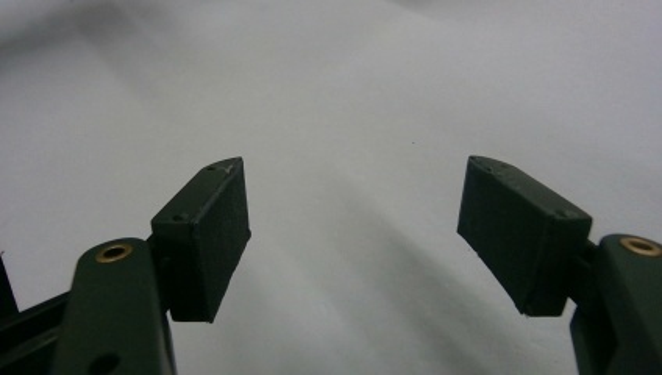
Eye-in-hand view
Judging by eye, the point at (247, 117) is 20.0 centimetres from the camera.
Between the point at (241, 236) and the point at (444, 142), the object deeper in the scene is the point at (444, 142).
distance from the point at (247, 117) to the point at (400, 322) is roughly 14.0 centimetres
Comparing the point at (590, 82) and the point at (603, 153), the more distant object is the point at (590, 82).
The depth of the point at (400, 322) is 12.4 centimetres.
The distance between the lens and the point at (516, 69) is 18.1 centimetres.
The real-world distance between the point at (590, 82) and the point at (241, 236) is approximately 18.2 centimetres.
